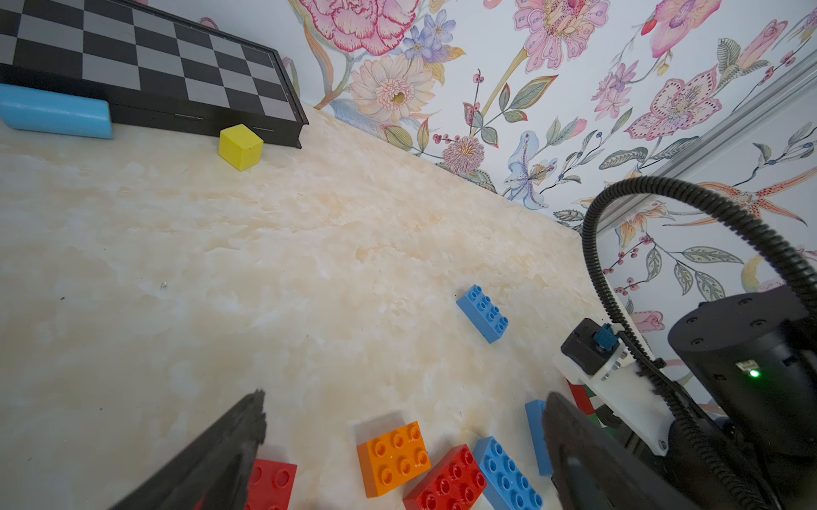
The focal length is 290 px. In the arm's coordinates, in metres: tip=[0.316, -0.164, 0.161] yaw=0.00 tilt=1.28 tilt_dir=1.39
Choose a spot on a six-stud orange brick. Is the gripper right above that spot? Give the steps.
Six-stud orange brick: at (394, 454)
Spot straight below the gripper: (299, 471)
Error right in the picture: about 0.065 m
Error up in the picture: about 0.014 m
Picture right, in the arm's axes = (cos(yaw), sin(yaw)) = (cos(0.00), sin(0.00)) = (1.000, 0.000)
Picture up, in the arm's axes = (-sin(yaw), cos(yaw)) = (0.000, 1.000)
Move = error right * picture right + error up * picture up = 0.065 * (1.000, 0.000) + 0.014 * (0.000, 1.000) = (0.065, 0.014) m
New position = tip + move = (0.316, -0.164) + (0.065, 0.014) = (0.381, -0.150) m
Distance to move = sqrt(0.065^2 + 0.014^2) = 0.066 m
Lined up (within 0.02 m)? 0.066 >= 0.02, so no
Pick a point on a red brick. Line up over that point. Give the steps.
Red brick: at (269, 483)
Spot straight below the gripper: (299, 471)
Error right in the picture: about -0.016 m
Error up in the picture: about -0.006 m
Picture right, in the arm's axes = (cos(yaw), sin(yaw)) = (cos(0.00), sin(0.00)) = (1.000, 0.000)
Picture up, in the arm's axes = (-sin(yaw), cos(yaw)) = (0.000, 1.000)
Move = error right * picture right + error up * picture up = -0.016 * (1.000, 0.000) + (-0.006) * (0.000, 1.000) = (-0.016, -0.006) m
New position = tip + move = (0.316, -0.164) + (-0.016, -0.006) = (0.300, -0.170) m
Distance to move = sqrt((-0.016)^2 + (-0.006)^2) = 0.017 m
Lined up already (within 0.02 m)? 0.017 < 0.02, so yes
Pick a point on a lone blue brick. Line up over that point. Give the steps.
Lone blue brick: at (482, 313)
Spot straight below the gripper: (299, 471)
Error right in the picture: about 0.182 m
Error up in the picture: about 0.158 m
Picture right, in the arm's axes = (cos(yaw), sin(yaw)) = (cos(0.00), sin(0.00)) = (1.000, 0.000)
Picture up, in the arm's axes = (-sin(yaw), cos(yaw)) = (0.000, 1.000)
Move = error right * picture right + error up * picture up = 0.182 * (1.000, 0.000) + 0.158 * (0.000, 1.000) = (0.182, 0.158) m
New position = tip + move = (0.316, -0.164) + (0.182, 0.158) = (0.498, -0.006) m
Distance to move = sqrt(0.182^2 + 0.158^2) = 0.241 m
Lined up already (within 0.02 m)? 0.241 >= 0.02, so no
